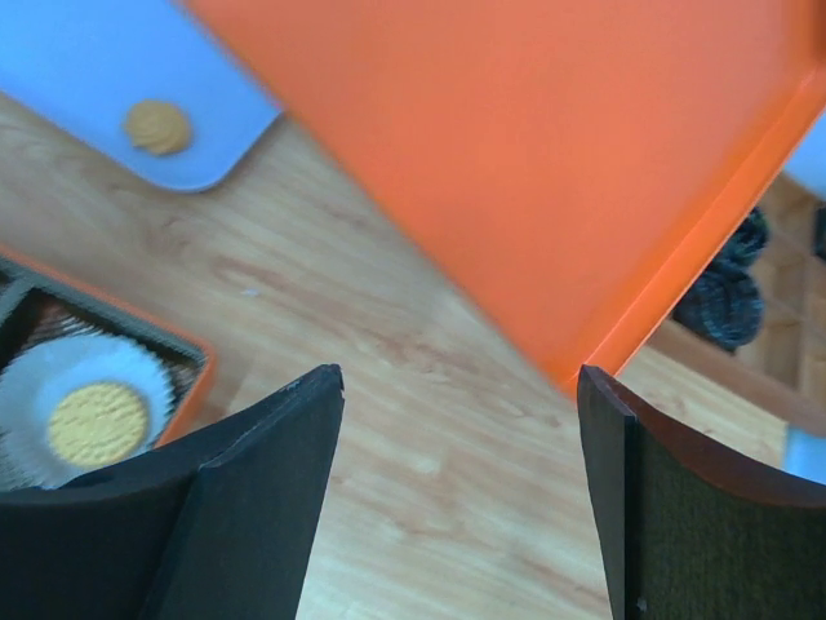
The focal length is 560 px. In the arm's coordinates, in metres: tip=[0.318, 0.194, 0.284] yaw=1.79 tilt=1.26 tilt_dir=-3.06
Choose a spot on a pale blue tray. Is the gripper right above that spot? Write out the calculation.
Pale blue tray: pixel (80, 57)
Where the gripper would land: (314, 462)
Gap right in the image ≈ -0.191 m
Gap up in the image ≈ 0.262 m
Image right, in the arm's axes = (cos(yaw), sin(yaw)) = (cos(1.79), sin(1.79)) = (-0.217, 0.976)
Image up, in the arm's axes = (-sin(yaw), cos(yaw)) = (-0.976, -0.217)
Move = gap right * image right + gap up * image up = -0.191 * (-0.217, 0.976) + 0.262 * (-0.976, -0.217) = (-0.214, -0.243) m
New position = tip + move = (0.318, 0.194) + (-0.214, -0.243) = (0.104, -0.049) m
Length of the move = sqrt((-0.214)^2 + (-0.243)^2) = 0.324 m
Lined up (within 0.02 m)? 0.324 >= 0.02, so no
